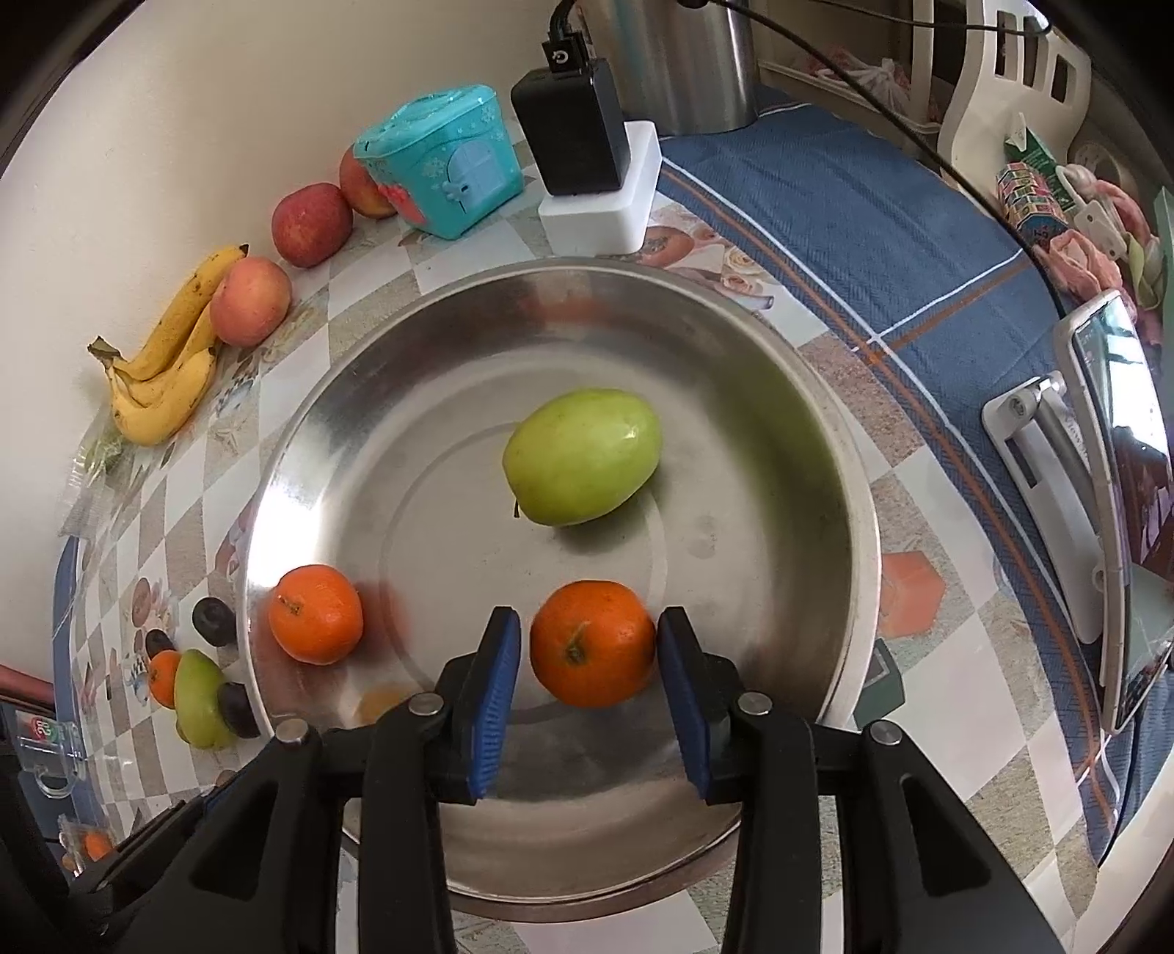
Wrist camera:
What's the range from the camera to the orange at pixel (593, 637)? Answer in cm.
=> approx. 10.8 centimetres
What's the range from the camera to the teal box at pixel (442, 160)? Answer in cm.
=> approx. 18.9 centimetres
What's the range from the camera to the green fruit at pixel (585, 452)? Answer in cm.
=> approx. 12.7 centimetres
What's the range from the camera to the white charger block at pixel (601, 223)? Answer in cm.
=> approx. 18.6 centimetres
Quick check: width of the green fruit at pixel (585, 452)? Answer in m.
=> approx. 0.049 metres
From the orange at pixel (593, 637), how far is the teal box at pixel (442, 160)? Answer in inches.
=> approx. 10.0 inches
